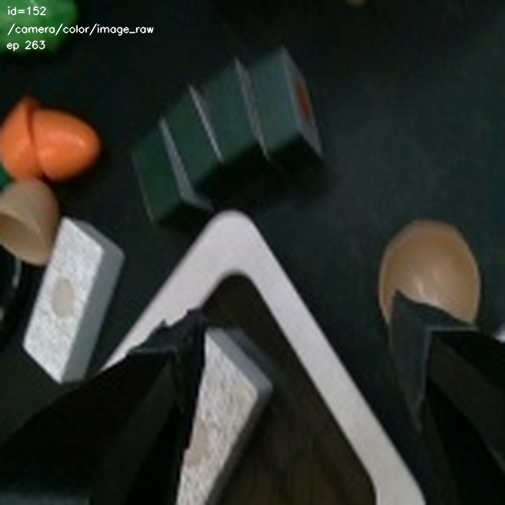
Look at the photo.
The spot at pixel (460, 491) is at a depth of 0.106 m.
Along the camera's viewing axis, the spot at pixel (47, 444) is 0.080 m out.
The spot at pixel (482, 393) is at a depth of 0.092 m.
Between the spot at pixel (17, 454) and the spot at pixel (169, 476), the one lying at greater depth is the spot at pixel (169, 476).
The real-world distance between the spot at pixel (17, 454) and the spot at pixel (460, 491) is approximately 0.092 m.
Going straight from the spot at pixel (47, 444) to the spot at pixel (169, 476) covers 0.040 m.
